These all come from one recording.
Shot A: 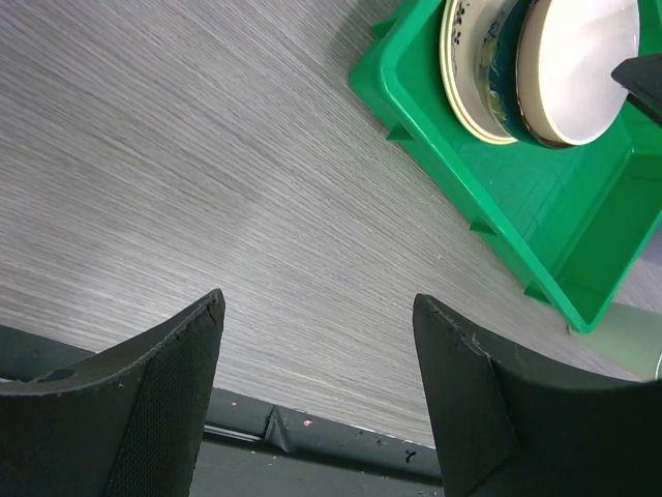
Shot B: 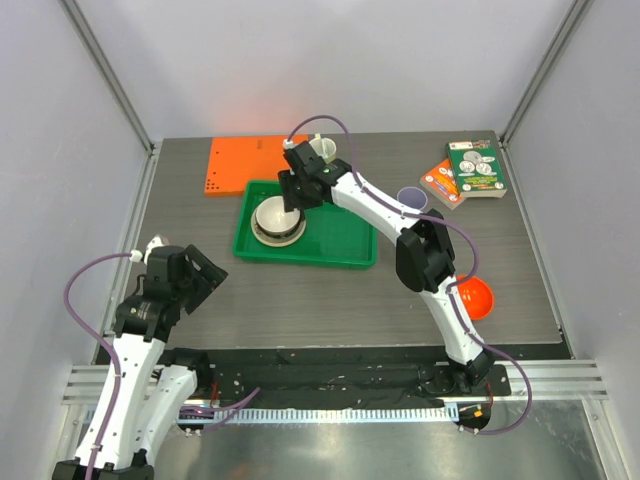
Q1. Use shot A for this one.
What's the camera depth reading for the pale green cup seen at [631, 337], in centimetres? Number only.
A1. 44.4

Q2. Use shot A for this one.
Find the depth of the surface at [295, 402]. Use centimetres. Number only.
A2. 33.3

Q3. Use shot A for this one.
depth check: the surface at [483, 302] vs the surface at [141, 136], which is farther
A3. surface at [483, 302]

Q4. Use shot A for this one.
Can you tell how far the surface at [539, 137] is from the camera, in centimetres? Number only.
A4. 27.3

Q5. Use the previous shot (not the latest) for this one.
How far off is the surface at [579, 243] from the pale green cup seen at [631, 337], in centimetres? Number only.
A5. 11.5

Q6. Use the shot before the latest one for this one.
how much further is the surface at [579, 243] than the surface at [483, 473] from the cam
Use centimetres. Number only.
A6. 37.7

